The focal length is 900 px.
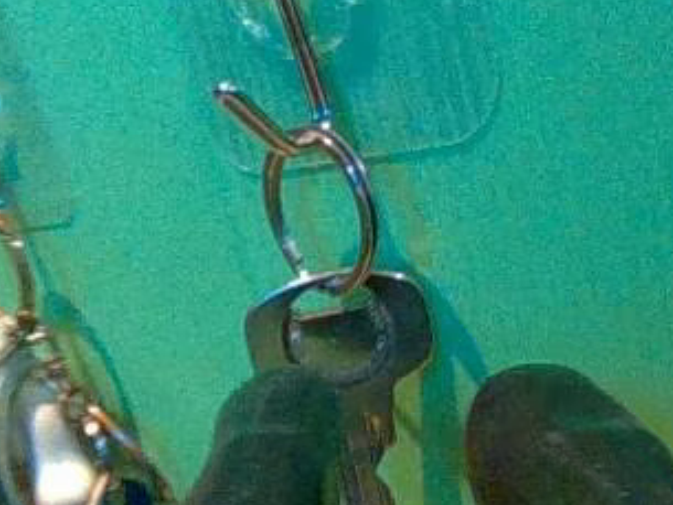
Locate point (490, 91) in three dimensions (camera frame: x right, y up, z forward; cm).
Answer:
(1.7, 1.8, 10.0)

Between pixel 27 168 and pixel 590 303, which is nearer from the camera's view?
pixel 590 303

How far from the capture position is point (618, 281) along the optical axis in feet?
0.32

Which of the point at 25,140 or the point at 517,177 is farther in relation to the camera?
the point at 25,140

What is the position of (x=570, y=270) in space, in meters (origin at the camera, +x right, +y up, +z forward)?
(0.026, -0.002, 0.100)

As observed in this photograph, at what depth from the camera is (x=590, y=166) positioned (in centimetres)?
9.5

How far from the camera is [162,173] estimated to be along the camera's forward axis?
14.3 centimetres

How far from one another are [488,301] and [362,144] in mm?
25

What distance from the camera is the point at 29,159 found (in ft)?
0.56

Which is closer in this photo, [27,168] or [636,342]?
[636,342]

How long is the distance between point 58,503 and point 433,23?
0.399ft

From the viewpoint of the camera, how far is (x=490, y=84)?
10.0 cm

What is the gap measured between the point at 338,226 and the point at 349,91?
0.02m

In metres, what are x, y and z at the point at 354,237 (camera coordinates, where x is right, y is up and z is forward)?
(0.002, 0.002, 0.120)

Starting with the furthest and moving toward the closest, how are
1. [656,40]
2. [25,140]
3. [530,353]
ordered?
[25,140] → [530,353] → [656,40]

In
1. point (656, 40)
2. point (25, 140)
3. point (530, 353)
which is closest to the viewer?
point (656, 40)

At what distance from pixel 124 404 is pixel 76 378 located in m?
0.01

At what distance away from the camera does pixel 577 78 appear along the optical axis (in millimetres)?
93

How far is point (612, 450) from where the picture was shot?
0.285ft

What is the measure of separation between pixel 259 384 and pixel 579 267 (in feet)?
0.13

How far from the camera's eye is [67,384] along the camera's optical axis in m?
0.18

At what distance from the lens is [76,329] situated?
182 millimetres

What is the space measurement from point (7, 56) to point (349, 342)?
0.282 feet
